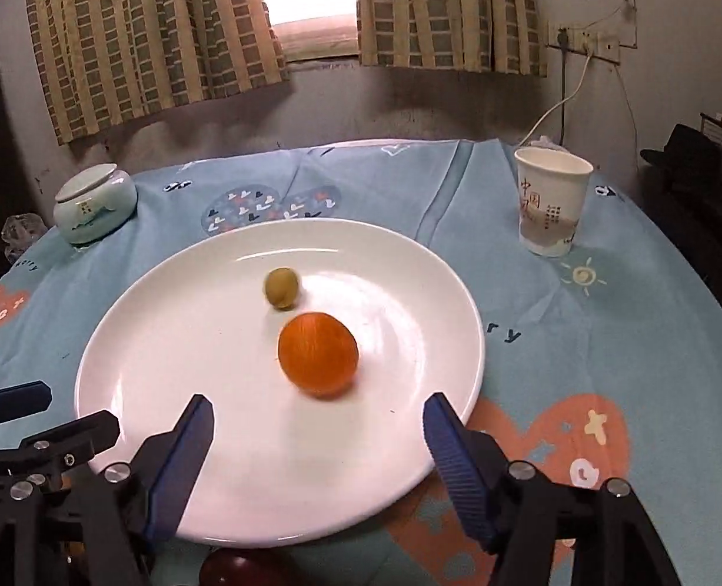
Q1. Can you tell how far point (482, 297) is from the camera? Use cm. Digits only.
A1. 25.9

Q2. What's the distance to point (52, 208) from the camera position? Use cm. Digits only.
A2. 110.7

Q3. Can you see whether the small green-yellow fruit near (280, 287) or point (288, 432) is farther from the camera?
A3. small green-yellow fruit near (280, 287)

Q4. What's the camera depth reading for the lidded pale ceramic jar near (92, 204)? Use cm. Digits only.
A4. 37.8

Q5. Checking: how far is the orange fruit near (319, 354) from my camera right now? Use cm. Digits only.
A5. 17.9

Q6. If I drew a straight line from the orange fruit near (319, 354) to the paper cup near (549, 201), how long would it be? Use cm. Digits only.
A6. 22.2

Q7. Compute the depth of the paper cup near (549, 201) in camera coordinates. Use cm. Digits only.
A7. 26.2

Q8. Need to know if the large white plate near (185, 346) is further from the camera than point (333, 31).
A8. Nope.

